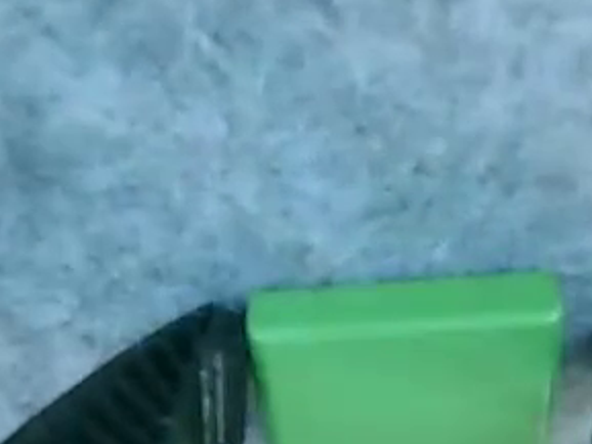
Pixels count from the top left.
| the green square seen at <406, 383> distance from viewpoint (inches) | 4 |
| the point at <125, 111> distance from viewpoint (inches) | 4 |
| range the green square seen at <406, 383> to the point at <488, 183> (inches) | 1 |
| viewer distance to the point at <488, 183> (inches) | 4 |
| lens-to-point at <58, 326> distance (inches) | 5 |
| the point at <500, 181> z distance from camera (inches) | 4 |
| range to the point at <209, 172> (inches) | 4 |
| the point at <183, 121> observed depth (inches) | 4 |
